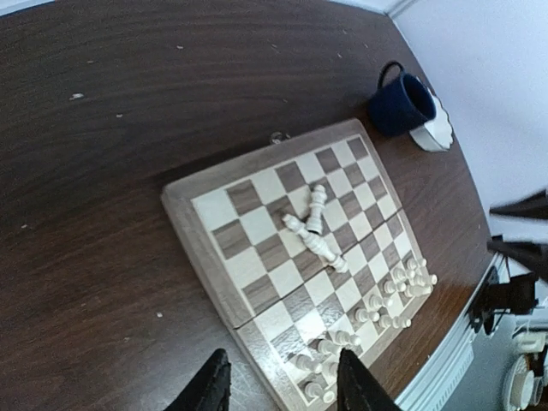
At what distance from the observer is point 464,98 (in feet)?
1.98

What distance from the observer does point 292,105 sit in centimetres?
36.5

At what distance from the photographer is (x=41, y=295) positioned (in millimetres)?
185

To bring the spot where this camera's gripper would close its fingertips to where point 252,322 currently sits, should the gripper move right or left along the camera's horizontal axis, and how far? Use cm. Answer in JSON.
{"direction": "left", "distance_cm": 2.8}

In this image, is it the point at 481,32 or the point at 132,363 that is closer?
the point at 132,363

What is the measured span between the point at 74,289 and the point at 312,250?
23.2cm

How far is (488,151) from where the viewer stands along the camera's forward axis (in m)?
0.60

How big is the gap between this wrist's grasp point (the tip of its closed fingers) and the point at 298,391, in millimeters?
210

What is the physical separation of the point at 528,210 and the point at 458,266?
359 millimetres

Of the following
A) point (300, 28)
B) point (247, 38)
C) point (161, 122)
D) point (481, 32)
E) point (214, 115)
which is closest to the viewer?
point (161, 122)

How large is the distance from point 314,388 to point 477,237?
538 millimetres

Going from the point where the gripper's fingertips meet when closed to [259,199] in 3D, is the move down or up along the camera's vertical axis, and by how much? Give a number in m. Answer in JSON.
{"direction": "up", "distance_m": 0.067}

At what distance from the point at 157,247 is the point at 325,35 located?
446mm

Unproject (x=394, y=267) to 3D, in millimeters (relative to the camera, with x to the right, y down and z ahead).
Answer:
(149, 72, 361)

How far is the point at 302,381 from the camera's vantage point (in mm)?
263

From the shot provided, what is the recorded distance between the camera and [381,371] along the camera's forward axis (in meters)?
0.35

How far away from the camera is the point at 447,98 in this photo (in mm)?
640

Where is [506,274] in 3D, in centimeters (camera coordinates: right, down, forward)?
(64.5, 17.5, 64.6)

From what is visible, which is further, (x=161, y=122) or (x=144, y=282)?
(x=161, y=122)

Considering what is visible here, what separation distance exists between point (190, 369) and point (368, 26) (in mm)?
702

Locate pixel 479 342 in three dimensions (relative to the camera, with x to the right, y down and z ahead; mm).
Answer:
(446, 291, 502)

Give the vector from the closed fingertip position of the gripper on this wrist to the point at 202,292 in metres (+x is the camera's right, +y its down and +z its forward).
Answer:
(-0.077, 0.022, 0.168)

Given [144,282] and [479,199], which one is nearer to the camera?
[144,282]

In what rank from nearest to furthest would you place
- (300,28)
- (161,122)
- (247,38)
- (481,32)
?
(161,122) → (247,38) → (300,28) → (481,32)

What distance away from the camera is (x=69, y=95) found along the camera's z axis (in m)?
0.23

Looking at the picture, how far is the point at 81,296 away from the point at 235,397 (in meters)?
0.18

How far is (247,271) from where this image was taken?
10.29 inches
